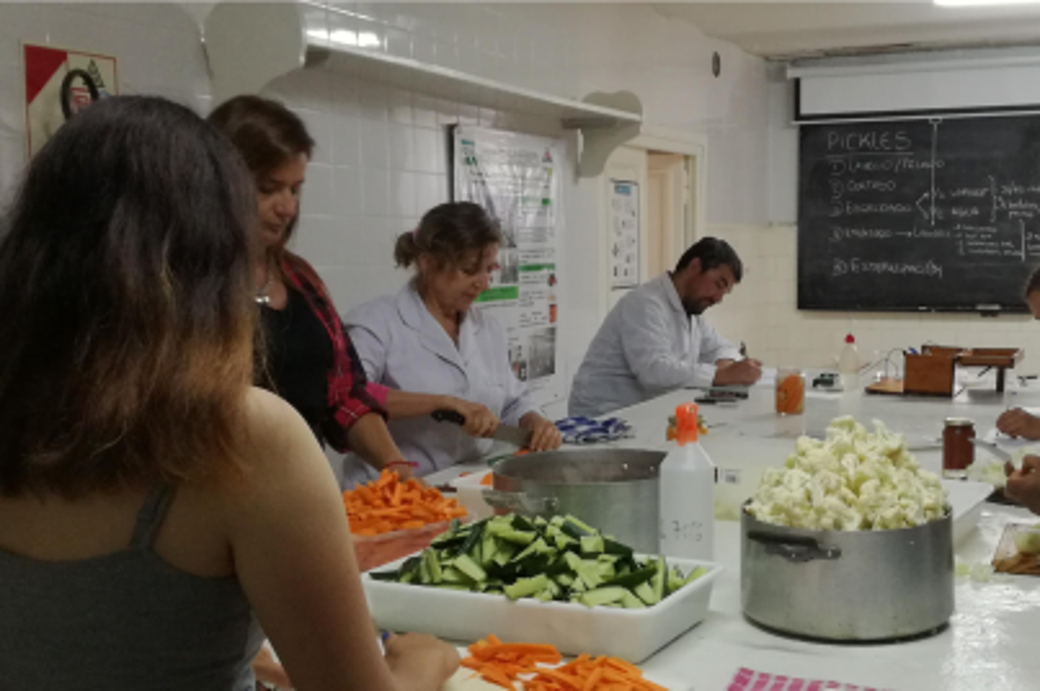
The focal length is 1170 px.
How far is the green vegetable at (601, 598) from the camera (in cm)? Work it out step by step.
Opposite edges: (580, 595), (630, 596)
True size ≈ 6.5 cm
Size in the image = √((630 − 580)² + (596 − 595)²) = 50 px
Distance from the camera = focal length × true size ÷ size in the image = 1170 × 6.5 ÷ 50 = 152.1 cm
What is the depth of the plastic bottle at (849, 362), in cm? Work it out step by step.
Opposite edges: (848, 333), (853, 391)
True size ≈ 23.1 cm
Size in the image = √((853 − 848)² + (391 − 333)²) = 58 px
Distance from the camera = focal length × true size ÷ size in the image = 1170 × 23.1 ÷ 58 = 466.0 cm
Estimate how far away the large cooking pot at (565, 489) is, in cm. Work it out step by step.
Opposite edges: (487, 495), (658, 506)
True size ≈ 27.1 cm
Size in the image = √((658 − 487)² + (506 − 495)²) = 171 px
Distance from the camera = focal length × true size ÷ size in the image = 1170 × 27.1 ÷ 171 = 185.4 cm
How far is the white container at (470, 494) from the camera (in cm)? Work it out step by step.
Opposite edges: (472, 472), (472, 520)
True size ≈ 9.2 cm
Size in the image = 520 − 472 = 48 px
Distance from the camera = focal length × true size ÷ size in the image = 1170 × 9.2 ÷ 48 = 224.2 cm
